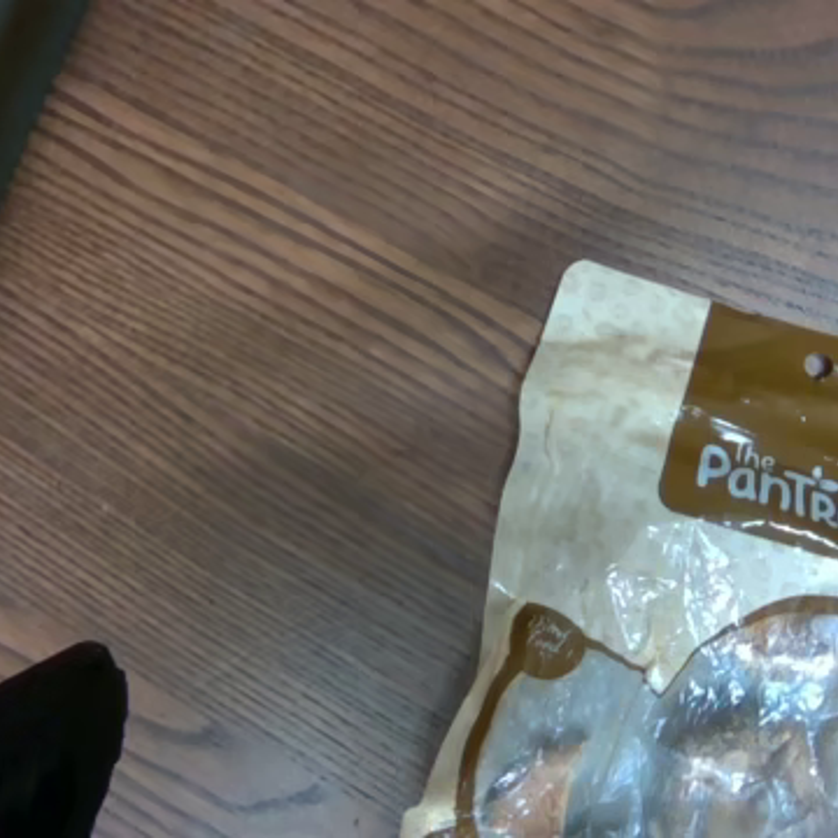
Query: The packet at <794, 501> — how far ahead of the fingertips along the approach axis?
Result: 0.097 m
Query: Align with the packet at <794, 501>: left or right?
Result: right
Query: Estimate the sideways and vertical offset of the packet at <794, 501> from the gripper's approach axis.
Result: 0.075 m to the right, 0.033 m down
